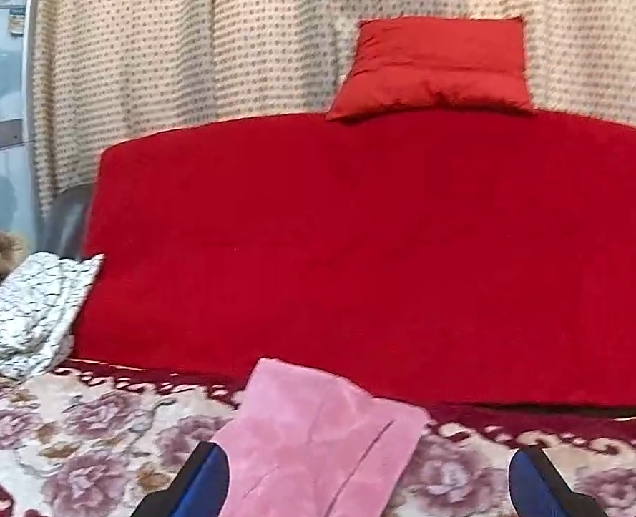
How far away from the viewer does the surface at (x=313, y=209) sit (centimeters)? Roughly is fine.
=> 82
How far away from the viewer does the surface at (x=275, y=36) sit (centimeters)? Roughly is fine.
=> 104
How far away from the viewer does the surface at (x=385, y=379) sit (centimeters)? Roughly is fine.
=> 67
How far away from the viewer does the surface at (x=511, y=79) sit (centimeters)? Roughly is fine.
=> 78
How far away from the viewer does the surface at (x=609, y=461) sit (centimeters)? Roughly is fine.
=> 42
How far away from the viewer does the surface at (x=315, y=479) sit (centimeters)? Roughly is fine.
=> 35
